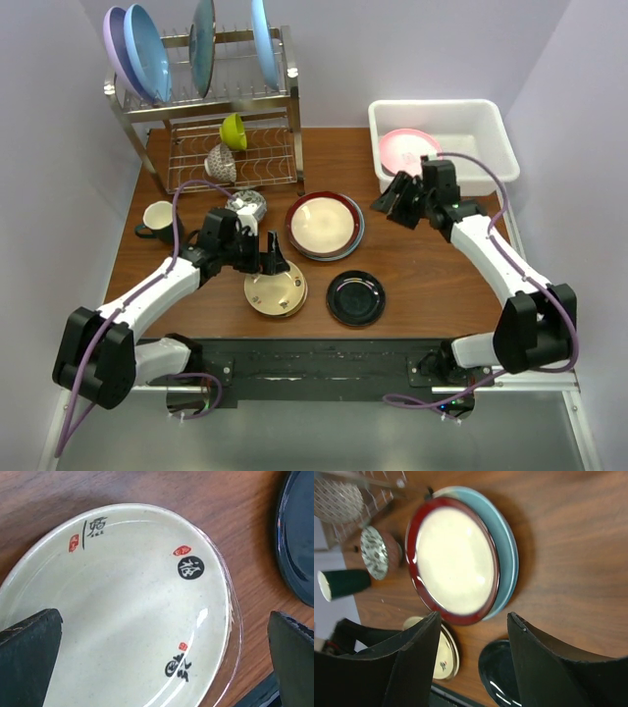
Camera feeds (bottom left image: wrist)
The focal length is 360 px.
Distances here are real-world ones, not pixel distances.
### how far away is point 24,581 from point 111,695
Measured in 3D, the distance from point 111,695 to point 24,581 is 9 cm.

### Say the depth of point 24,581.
The distance from the camera to point 24,581 is 17 cm.

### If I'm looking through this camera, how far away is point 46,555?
Along the camera's viewing axis, point 46,555 is 17 cm out.

